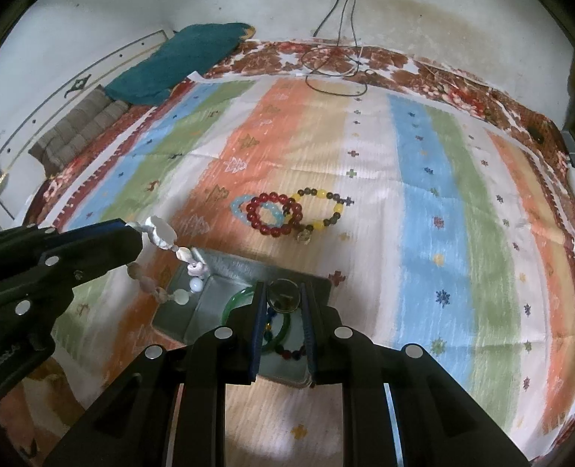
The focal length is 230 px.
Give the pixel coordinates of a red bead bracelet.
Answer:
(275,215)

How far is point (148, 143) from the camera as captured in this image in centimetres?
43.7

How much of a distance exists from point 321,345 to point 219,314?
0.181 metres

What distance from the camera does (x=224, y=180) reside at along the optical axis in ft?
1.116

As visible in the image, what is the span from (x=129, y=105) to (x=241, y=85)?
43.1 centimetres

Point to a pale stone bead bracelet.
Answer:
[165,237]

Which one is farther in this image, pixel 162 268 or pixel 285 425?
pixel 162 268

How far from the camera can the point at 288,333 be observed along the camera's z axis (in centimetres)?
21.6

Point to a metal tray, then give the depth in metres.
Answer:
(228, 267), 0.220 metres

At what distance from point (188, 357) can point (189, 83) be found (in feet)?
2.685

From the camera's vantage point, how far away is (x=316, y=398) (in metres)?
0.176

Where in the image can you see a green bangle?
(238, 301)

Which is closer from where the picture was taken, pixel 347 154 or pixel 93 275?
pixel 93 275

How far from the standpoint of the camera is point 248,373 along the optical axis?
0.212 ft

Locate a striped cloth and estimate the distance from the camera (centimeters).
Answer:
(419, 215), 28.7 centimeters

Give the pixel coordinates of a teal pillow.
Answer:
(176,66)

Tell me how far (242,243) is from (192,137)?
293mm

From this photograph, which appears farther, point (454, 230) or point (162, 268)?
point (454, 230)

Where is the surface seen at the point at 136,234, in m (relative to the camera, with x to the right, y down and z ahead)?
(-0.071, 0.000, 0.092)

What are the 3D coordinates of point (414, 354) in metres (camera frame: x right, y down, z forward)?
(0.043, 0.041, 0.061)

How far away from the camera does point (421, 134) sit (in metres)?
0.404

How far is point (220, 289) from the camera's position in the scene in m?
0.239

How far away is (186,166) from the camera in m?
0.366
